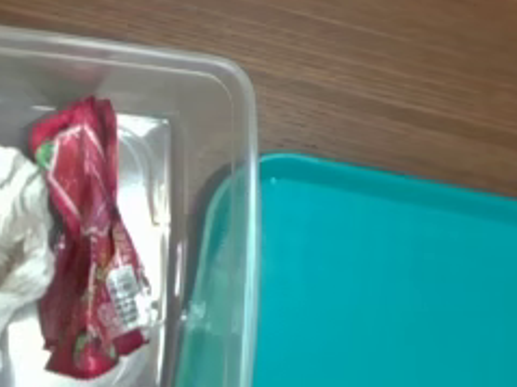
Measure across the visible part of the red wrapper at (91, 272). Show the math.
Physical size ≈ 13.3 cm
Opposite edges: (83, 100), (97, 374)
Size in the image = √((97 - 83)² + (374 - 100)²) = 274 px
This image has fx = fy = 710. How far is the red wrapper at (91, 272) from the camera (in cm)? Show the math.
Distance = focal length × physical size / size in the image = 710 × 13.3 / 274 = 34.5 cm
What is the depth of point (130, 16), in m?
0.42
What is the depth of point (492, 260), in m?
0.46
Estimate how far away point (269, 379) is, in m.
0.40
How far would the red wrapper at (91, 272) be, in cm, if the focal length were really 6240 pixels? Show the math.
Distance = focal length × physical size / size in the image = 6240 × 13.3 / 274 = 302.9 cm
